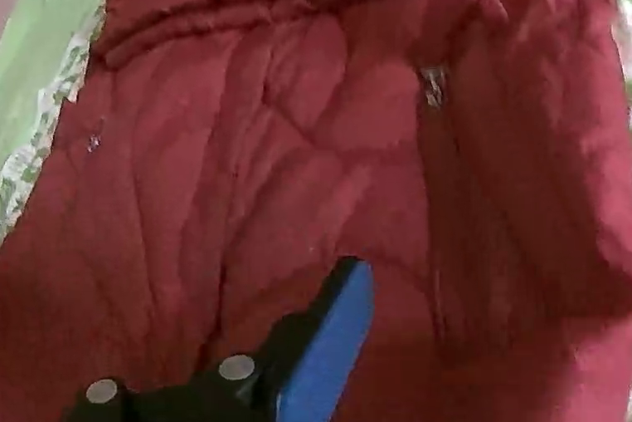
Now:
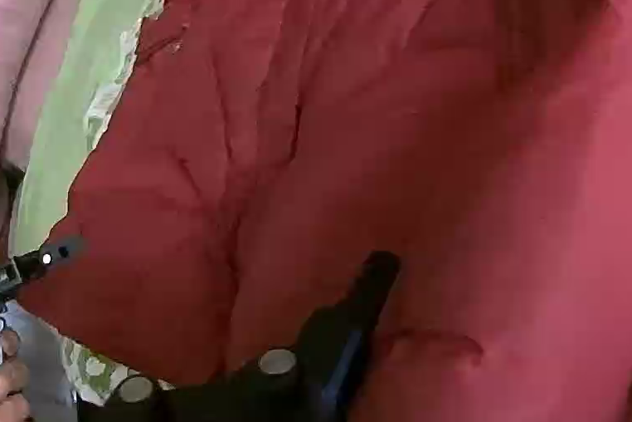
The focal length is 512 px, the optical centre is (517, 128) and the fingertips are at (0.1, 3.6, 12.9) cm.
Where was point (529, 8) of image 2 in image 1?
[466, 244]
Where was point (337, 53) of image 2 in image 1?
[262, 223]
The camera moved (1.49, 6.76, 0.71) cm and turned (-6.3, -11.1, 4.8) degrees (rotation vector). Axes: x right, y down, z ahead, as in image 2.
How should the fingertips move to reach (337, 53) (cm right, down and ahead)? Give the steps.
Same point in image 1: (262, 223)
Lens distortion: too large to triangulate
Depth by eye ≈ 24.1 cm
Right of the camera ≈ -8.9 cm
Down from the camera ≈ -3.7 cm
Offset = (right, down, depth) - fingertips = (-8.9, -3.7, 24.1) - (0.1, 3.6, 12.9) = (-9.0, -7.3, 11.2) cm
Between the fingers? no
